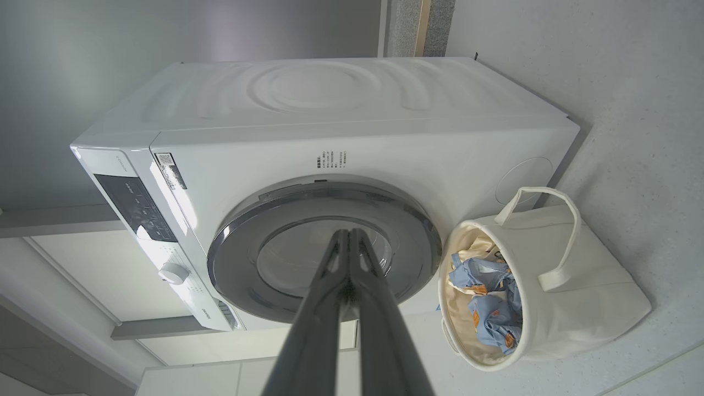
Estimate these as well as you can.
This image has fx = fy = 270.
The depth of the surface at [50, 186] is 133 centimeters.
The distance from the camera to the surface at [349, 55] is 118 centimeters.
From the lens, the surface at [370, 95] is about 53 centimeters away.
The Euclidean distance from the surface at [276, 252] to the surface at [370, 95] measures 36 centimeters.
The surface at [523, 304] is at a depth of 36 centimeters.
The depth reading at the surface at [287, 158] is 42 centimeters.
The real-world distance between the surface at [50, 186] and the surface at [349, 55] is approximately 166 centimeters.
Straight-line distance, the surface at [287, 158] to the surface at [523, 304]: 40 centimeters.
